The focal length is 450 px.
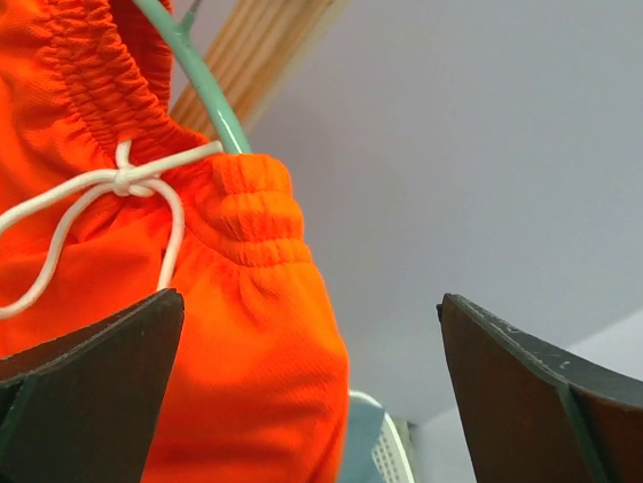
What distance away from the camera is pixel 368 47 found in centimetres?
39.6

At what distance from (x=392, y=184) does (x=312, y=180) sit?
89 millimetres

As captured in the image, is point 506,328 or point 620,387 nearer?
point 620,387

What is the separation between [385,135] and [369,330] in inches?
13.32

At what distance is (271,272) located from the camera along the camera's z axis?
176mm

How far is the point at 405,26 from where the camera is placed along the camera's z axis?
38.5 cm

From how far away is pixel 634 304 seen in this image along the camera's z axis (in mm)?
658

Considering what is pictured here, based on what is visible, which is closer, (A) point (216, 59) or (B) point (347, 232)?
(A) point (216, 59)

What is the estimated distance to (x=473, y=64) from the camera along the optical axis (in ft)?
1.337

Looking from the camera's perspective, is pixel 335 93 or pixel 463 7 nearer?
pixel 463 7

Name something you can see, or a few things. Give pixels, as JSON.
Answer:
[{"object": "hanger", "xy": [191, 76]}]

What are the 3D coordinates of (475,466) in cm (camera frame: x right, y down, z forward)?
(4.0, 5.8, 11.4)

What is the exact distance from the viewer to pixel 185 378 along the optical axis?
175 millimetres

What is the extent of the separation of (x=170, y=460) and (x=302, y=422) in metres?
0.066

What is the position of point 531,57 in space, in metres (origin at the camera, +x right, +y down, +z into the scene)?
(0.191, -0.167, 0.403)

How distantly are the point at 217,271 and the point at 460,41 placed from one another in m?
0.323

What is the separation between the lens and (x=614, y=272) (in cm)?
60.8

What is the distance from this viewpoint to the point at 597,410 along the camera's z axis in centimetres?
6.2
